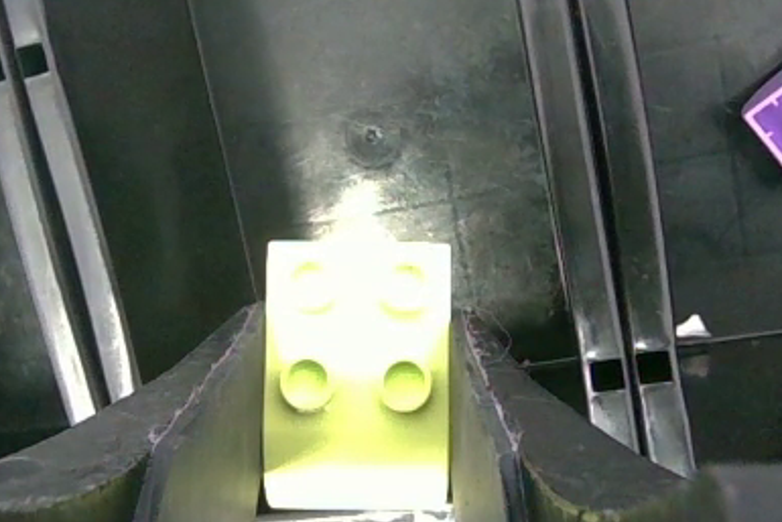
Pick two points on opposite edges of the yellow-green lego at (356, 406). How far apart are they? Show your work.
Actual size ≈ 4.6 cm
Endpoints: (356, 242), (356, 510)
Size in pixels = 510 - 242 = 268 px
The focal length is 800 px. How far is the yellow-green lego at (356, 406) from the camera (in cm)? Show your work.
Depth = focal length * actual size / size in pixels = 800 * 4.6 / 268 = 13.7 cm
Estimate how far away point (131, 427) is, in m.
0.090
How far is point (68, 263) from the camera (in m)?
0.183
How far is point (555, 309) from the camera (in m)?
0.244
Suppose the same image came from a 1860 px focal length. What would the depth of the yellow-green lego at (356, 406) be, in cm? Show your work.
Depth = focal length * actual size / size in pixels = 1860 * 4.6 / 268 = 31.9 cm
